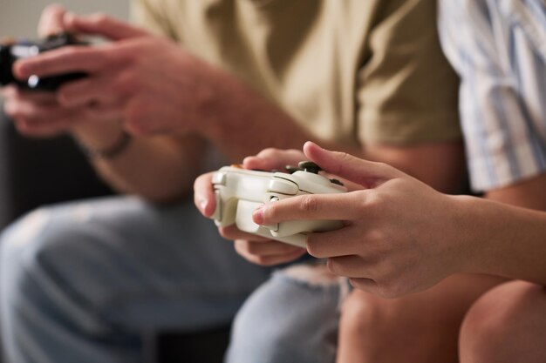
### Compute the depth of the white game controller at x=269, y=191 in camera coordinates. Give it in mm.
around 1020 mm

